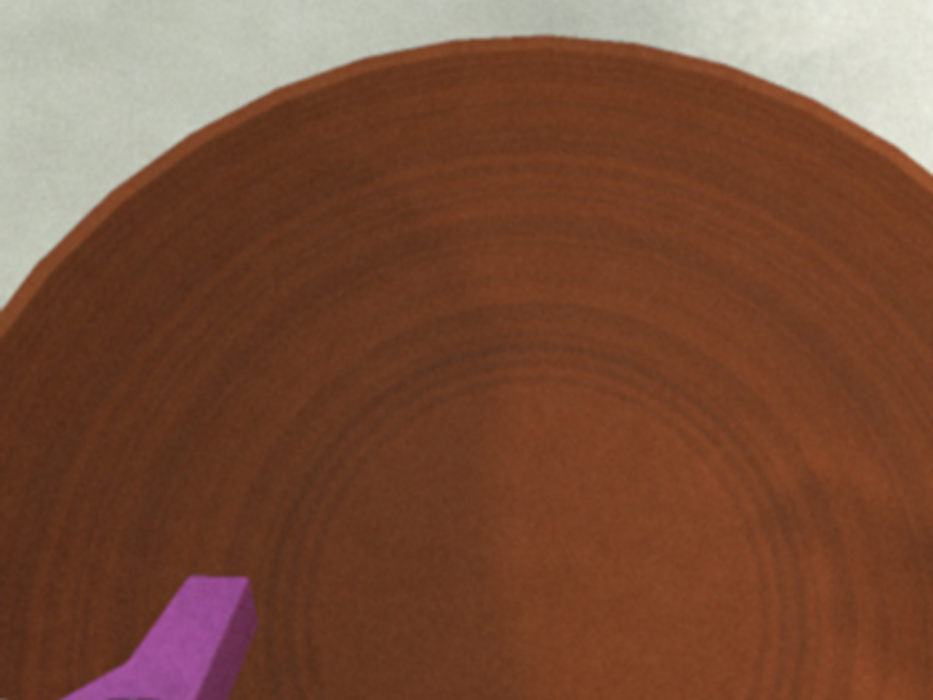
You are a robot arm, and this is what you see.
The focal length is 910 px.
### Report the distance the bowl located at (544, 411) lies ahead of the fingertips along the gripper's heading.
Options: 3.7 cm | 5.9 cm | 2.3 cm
5.9 cm

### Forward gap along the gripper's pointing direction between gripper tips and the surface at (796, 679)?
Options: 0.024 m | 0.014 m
0.024 m

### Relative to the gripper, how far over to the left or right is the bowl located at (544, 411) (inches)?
0.5 in to the left

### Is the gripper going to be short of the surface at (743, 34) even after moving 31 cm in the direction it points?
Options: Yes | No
No

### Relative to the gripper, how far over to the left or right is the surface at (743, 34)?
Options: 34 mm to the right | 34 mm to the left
34 mm to the right

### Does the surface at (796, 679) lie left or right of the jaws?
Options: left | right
right

